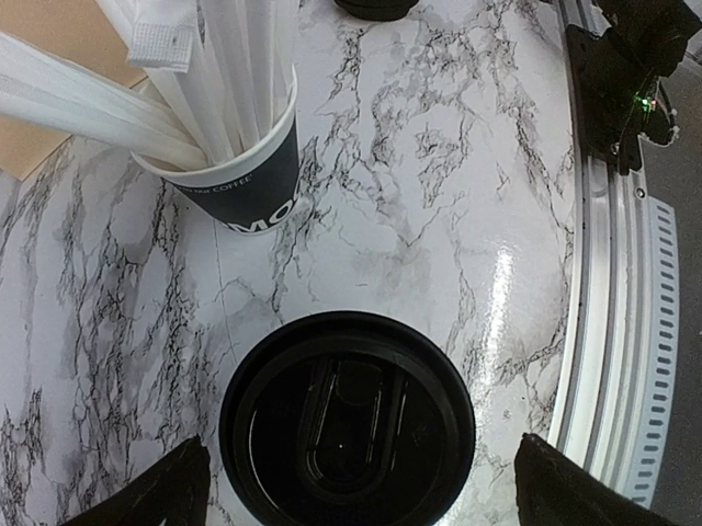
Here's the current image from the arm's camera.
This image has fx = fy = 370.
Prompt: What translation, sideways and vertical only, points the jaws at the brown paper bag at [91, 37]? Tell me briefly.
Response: Just 9.0 in left and 7.0 in up.

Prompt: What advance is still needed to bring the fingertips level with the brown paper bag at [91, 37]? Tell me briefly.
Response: About 8.5 in, forward only.

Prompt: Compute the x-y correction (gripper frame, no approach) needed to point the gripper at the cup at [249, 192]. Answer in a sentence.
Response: It's 2.2 in left and 1.9 in up.

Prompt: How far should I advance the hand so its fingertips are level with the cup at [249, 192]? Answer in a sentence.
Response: It's 4.6 in.

